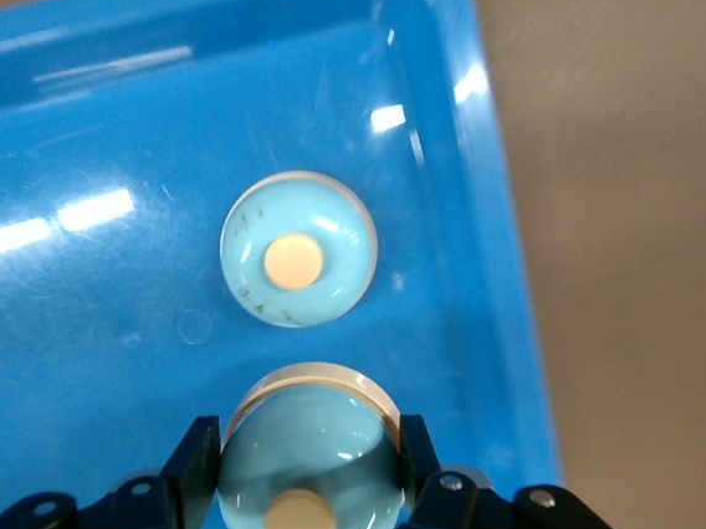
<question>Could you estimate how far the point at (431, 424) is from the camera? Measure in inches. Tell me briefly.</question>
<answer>Somewhere near 8.7 inches.</answer>
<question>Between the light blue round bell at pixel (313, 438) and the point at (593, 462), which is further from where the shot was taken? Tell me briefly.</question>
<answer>The point at (593, 462) is further away.</answer>
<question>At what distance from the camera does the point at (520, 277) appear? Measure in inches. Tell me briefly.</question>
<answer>Approximately 7.2 inches.</answer>
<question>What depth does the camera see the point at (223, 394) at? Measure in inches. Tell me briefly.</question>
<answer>About 8.5 inches.</answer>
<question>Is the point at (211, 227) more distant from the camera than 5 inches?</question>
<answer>Yes</answer>
